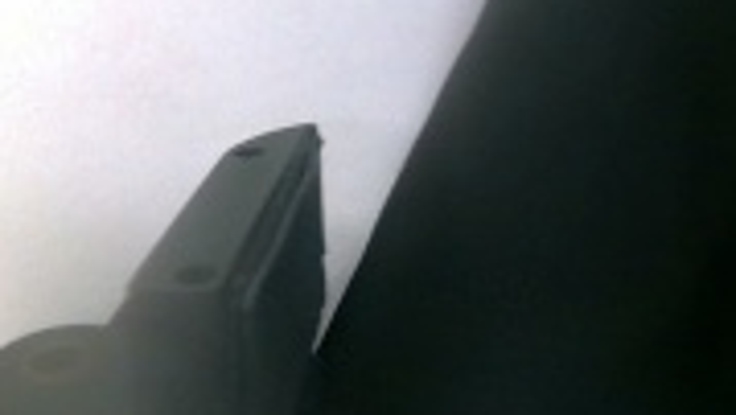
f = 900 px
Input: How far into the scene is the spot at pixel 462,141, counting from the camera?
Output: Somewhere near 0.10 meters.
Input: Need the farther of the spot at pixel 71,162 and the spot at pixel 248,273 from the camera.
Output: Farther: the spot at pixel 71,162
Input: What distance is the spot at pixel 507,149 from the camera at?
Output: Close to 0.10 meters.
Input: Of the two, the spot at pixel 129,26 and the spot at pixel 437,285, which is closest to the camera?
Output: The spot at pixel 437,285 sits closer.
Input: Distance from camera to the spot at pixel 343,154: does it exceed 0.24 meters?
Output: No.
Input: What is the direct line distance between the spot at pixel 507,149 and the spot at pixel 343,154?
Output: roughly 0.02 meters
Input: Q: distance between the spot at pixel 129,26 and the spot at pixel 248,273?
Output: About 0.07 meters, straight-line.
